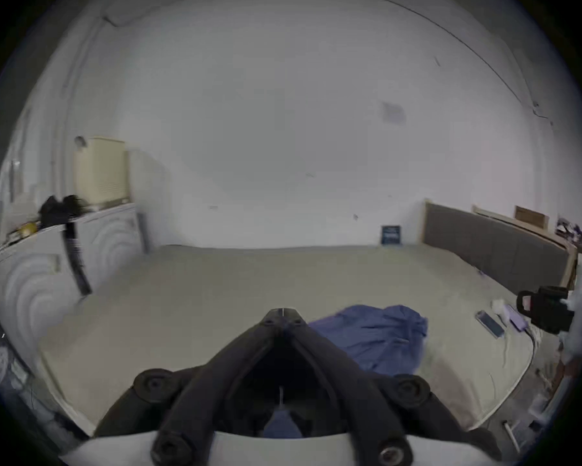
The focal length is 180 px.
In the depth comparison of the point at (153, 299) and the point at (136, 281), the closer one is the point at (153, 299).
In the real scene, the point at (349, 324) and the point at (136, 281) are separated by 36.7 inches, point to point.
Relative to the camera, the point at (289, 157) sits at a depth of 43.6 inches.
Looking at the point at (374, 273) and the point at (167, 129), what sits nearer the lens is the point at (374, 273).
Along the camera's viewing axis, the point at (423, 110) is 40.9 inches out.
